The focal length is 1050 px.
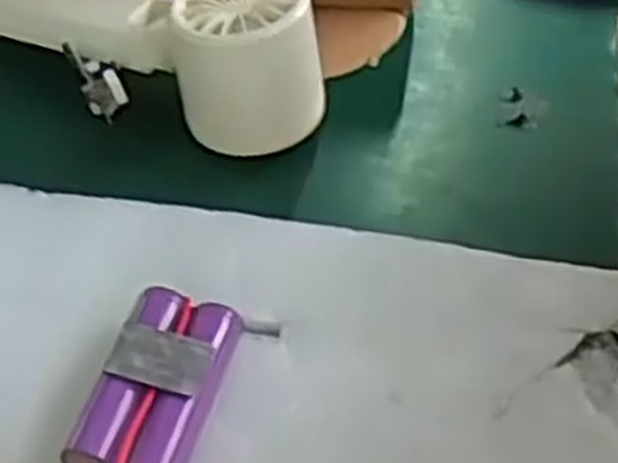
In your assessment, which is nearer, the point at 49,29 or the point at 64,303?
the point at 64,303

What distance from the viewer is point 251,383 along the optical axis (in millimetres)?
340

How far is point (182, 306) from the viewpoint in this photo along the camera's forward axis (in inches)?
13.29

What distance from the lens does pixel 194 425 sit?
309 millimetres

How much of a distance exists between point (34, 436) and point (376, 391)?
0.110 meters

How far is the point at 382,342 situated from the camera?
0.349 meters

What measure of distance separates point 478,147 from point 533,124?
0.025 metres

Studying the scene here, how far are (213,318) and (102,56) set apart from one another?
152mm

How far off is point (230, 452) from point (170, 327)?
1.71 inches

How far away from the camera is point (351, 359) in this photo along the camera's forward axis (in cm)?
34.5

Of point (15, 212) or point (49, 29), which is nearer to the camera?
point (15, 212)

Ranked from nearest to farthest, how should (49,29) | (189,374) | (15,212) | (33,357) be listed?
(189,374) < (33,357) < (15,212) < (49,29)

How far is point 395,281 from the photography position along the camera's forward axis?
370mm

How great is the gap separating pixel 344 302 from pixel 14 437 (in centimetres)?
11.9

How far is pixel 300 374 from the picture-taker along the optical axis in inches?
13.48

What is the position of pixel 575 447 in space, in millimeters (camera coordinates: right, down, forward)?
(81, 66, 323)

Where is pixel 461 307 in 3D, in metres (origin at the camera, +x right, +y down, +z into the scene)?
(0.052, 0.026, 0.363)

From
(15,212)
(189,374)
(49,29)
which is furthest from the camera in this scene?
(49,29)

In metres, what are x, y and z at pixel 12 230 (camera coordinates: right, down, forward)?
(-0.108, 0.000, 0.380)

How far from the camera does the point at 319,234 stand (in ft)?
1.255

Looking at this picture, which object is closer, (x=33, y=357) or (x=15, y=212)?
(x=33, y=357)

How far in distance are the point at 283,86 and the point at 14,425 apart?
162 mm

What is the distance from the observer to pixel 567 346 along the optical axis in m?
0.354
